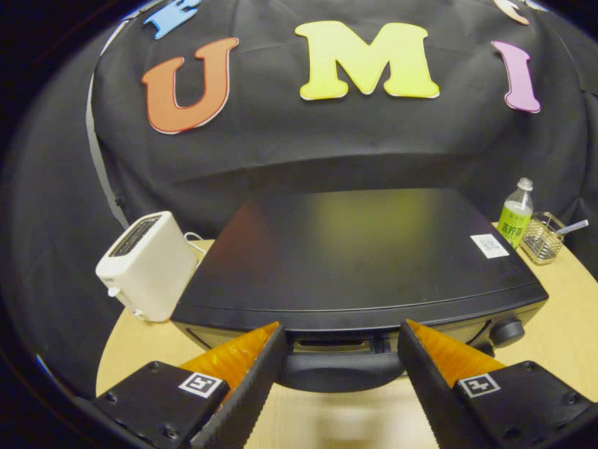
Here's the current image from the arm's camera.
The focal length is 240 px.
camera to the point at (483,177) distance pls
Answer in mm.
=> 501 millimeters
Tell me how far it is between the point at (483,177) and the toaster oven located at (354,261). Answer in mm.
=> 601 millimeters
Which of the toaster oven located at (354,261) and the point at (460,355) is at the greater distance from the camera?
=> The toaster oven located at (354,261)
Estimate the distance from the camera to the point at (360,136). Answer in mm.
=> 505 millimeters
